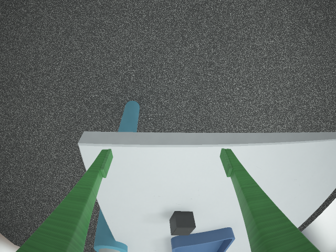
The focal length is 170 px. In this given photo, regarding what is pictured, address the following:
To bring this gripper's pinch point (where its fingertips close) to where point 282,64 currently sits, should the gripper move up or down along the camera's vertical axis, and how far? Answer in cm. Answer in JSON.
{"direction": "up", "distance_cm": 44.0}

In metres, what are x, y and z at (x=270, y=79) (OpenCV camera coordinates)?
(0.696, -0.317, 1.023)

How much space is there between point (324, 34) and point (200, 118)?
4.041 feet

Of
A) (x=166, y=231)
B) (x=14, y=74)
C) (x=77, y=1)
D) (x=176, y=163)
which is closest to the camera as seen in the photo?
(x=176, y=163)

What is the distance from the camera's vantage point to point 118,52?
0.873 m

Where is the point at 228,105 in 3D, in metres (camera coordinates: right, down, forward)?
(0.403, -0.134, 1.108)

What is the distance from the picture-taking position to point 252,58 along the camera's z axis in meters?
0.942

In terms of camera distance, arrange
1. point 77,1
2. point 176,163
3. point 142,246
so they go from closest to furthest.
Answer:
1. point 176,163
2. point 142,246
3. point 77,1

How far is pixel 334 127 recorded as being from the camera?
1349 millimetres

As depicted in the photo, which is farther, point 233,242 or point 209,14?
point 209,14

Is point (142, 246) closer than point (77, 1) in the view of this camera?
Yes

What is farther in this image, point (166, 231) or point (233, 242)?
point (233, 242)

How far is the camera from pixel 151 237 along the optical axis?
345mm

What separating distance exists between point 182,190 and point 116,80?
2.807ft

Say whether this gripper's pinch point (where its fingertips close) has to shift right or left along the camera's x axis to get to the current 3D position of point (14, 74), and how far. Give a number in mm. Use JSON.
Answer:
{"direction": "left", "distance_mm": 1051}

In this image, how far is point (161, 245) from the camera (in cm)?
37.9

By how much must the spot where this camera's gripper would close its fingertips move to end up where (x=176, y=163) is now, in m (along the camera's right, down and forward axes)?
(0.012, 0.026, 0.084)

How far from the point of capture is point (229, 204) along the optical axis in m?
0.292

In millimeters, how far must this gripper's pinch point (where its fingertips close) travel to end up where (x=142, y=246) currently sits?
391

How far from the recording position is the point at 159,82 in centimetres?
98.9

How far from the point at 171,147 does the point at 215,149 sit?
2.20 inches

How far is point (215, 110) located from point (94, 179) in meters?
1.086

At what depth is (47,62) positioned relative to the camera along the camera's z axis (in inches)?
32.98

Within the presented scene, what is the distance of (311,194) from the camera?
1.147ft

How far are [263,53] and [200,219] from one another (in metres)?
1.043

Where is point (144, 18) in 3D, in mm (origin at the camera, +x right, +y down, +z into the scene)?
(-122, -561, 789)

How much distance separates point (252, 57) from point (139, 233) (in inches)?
42.19
